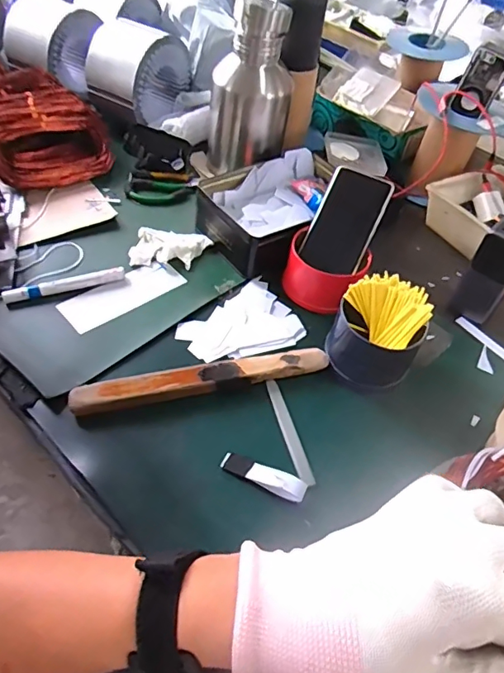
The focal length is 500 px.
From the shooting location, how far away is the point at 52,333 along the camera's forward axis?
22.18 inches

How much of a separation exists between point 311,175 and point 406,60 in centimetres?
37.6

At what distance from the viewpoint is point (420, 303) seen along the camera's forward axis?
1.814 ft

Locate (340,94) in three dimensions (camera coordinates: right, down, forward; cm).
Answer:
(16.2, -44.0, 90.4)

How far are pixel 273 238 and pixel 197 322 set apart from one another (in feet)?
0.473

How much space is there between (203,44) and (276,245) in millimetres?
434

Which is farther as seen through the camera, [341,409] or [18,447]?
[18,447]

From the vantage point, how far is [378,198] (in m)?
0.630

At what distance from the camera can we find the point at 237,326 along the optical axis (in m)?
0.601

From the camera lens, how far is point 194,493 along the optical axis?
47.3cm

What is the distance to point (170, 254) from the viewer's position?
0.659 meters

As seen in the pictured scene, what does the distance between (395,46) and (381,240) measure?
0.444 meters

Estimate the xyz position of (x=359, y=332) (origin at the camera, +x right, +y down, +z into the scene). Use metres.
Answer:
(0.122, -0.004, 0.561)

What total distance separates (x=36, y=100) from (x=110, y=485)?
624 mm

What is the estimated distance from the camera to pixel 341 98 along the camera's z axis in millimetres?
899

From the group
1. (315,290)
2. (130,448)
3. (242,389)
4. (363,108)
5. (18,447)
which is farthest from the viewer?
(18,447)

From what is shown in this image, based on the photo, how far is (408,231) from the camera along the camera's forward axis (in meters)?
0.785

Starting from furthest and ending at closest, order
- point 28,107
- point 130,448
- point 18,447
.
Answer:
1. point 18,447
2. point 28,107
3. point 130,448

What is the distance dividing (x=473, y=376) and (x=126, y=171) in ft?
1.944

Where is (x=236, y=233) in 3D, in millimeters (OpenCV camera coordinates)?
(-20, -136, 655)

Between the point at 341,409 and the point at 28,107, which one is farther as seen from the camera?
the point at 28,107

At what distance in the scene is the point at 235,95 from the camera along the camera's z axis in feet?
2.404

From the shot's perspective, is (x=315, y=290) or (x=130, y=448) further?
(x=315, y=290)
